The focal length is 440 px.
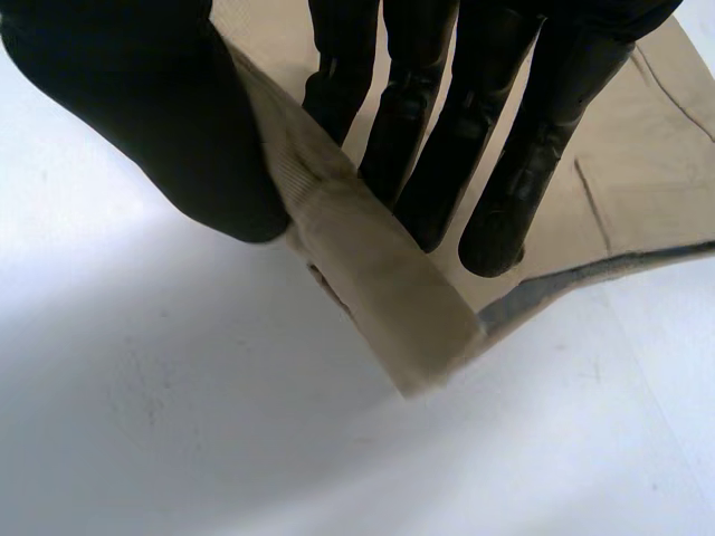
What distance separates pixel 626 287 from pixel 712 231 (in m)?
0.082

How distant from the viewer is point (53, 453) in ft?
0.490

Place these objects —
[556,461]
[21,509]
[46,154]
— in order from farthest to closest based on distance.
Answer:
[556,461], [46,154], [21,509]

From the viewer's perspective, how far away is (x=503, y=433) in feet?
0.666

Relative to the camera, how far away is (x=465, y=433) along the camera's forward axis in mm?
196

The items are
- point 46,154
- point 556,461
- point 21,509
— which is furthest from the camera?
point 556,461

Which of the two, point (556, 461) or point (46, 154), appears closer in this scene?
point (46, 154)

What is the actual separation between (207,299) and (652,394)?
0.795ft

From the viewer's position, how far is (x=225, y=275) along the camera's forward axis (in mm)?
182

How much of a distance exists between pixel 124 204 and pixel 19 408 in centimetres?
8.2

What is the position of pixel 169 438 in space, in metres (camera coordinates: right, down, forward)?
(-0.068, 0.064, 0.161)

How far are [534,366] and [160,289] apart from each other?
179 mm

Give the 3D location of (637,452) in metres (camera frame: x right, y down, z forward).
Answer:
(0.148, 0.098, 0.227)

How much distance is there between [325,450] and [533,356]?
0.116 metres

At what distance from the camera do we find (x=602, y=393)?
0.231 m

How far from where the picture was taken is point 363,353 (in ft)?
0.628

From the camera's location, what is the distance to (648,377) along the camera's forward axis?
0.245 m

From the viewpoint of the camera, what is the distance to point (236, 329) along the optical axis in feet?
0.581

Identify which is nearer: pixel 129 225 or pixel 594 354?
pixel 129 225

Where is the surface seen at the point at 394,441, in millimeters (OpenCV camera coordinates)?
(17, 74, 184)

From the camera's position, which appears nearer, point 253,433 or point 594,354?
point 253,433

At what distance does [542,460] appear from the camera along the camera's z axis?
8.10 inches

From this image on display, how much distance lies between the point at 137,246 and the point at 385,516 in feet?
0.480
